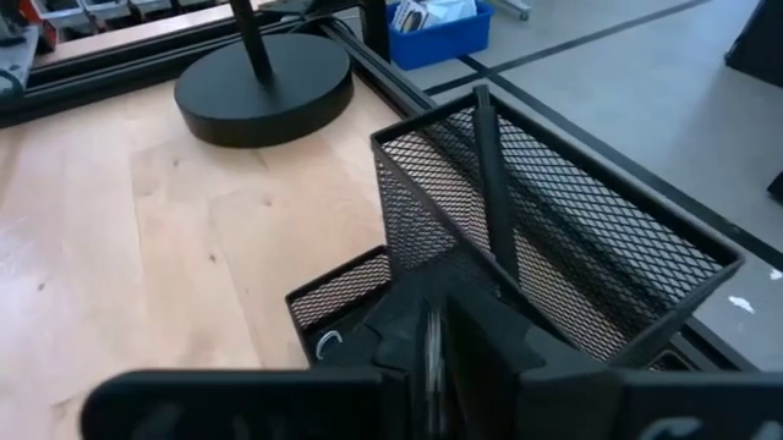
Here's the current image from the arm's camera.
Question: How far in front of the tool tip does the black pen at x=492, y=183 sit along the gripper's axis, ignoring sideways offset? Report lengths in millimetres.
Answer: 47 millimeters more.

Question: Would you say the black pen at x=492, y=183 is left or right of the gripper?
Answer: For the black pen at x=492, y=183, it's right.

